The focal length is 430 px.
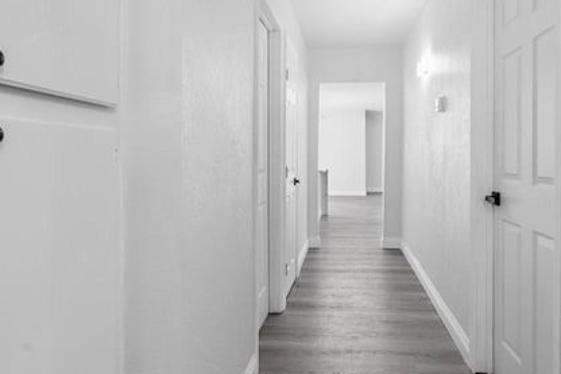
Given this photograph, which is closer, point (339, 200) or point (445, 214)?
point (445, 214)

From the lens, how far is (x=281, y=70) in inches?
124

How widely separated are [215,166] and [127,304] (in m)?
0.53

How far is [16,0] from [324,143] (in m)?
11.5

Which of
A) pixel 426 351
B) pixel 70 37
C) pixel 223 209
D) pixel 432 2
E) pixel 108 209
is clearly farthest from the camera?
pixel 432 2

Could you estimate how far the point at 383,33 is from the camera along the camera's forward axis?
4.64 meters

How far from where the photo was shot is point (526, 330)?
1804 mm

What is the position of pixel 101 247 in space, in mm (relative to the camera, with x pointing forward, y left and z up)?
(1134, 449, -150)

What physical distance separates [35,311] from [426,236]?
328 centimetres

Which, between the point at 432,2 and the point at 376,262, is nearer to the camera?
the point at 432,2

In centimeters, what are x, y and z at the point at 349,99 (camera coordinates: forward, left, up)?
(963, -161, 202)

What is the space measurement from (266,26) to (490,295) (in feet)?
7.30

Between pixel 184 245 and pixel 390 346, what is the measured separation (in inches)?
70.6

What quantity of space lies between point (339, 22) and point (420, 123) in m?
1.34

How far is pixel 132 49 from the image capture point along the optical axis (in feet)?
3.99

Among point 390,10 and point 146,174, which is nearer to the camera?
point 146,174

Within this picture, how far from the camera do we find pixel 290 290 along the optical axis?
367 cm

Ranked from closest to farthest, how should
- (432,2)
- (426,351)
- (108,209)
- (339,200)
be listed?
(108,209)
(426,351)
(432,2)
(339,200)

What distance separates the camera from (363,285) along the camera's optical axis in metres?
3.81

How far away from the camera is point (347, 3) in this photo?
12.2 feet

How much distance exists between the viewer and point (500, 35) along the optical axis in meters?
2.01

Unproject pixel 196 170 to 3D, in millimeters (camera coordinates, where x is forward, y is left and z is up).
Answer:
(1353, 258, 53)

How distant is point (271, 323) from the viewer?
301 cm
